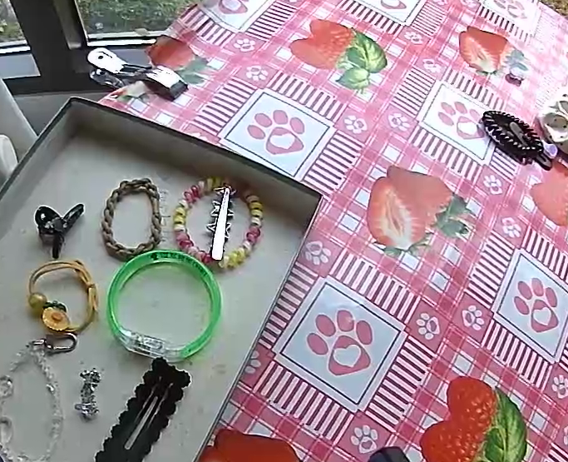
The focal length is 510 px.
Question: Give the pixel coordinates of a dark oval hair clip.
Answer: (517, 136)

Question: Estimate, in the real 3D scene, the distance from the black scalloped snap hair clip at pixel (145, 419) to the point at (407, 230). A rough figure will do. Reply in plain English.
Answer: Just about 24 centimetres.

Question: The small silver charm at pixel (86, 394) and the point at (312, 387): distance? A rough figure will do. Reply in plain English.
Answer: Roughly 15 centimetres.

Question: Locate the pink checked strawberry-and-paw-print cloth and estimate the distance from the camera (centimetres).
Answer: (488, 267), 40 centimetres

